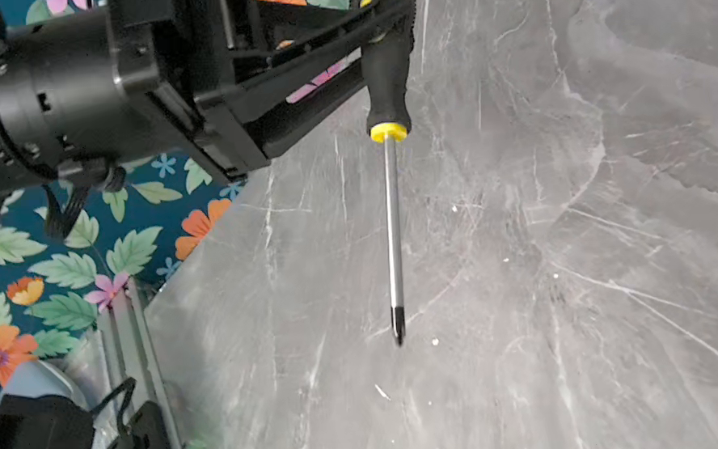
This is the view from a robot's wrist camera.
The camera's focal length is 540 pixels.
Query: What's the range from the camera to the spot at (171, 247) in millimetres? Leave out the unit.
Result: 731
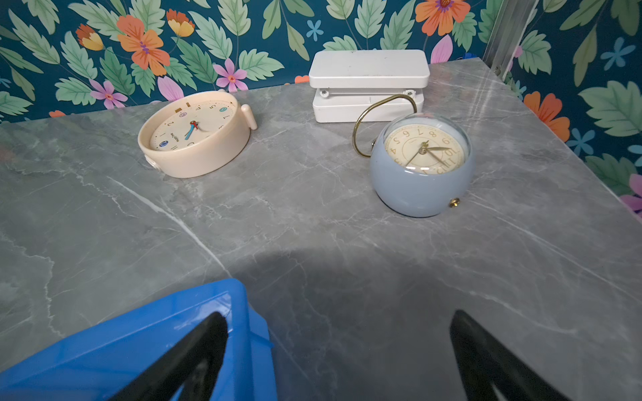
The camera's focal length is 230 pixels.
Query: What's the range from the camera to the spot at (115, 27) in millimetres? Leave out the unit.
Result: 354
